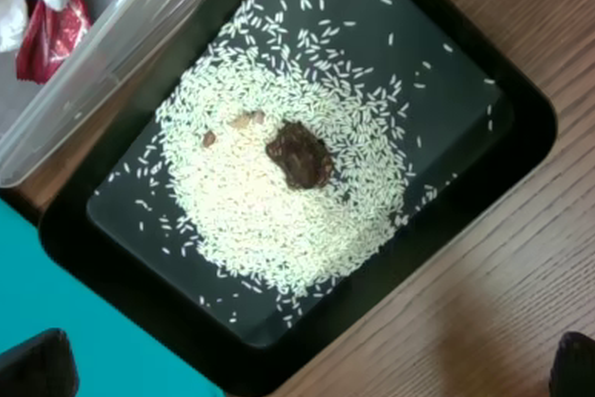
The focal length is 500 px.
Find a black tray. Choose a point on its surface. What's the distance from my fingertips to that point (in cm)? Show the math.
Where the fingertips would meet: pixel (309, 358), depth ≈ 9.5 cm
Black tray: pixel (245, 348), depth ≈ 36.7 cm
Forward = object depth − fingertip depth = 36.7 − 9.5 = 27.2 cm
Right of the fingertips ≈ -4.8 cm
Down from the fingertips ≈ 9.3 cm
Distance = √(forward² + right² + down²) = √(27.2² + (-4.8)² + 9.3²) = 29.1 cm
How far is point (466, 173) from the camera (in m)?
0.309
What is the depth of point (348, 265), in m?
0.340
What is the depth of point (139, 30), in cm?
29.3
